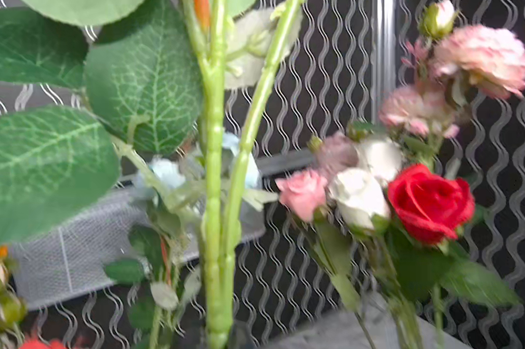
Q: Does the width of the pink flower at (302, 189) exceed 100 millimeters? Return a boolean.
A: False
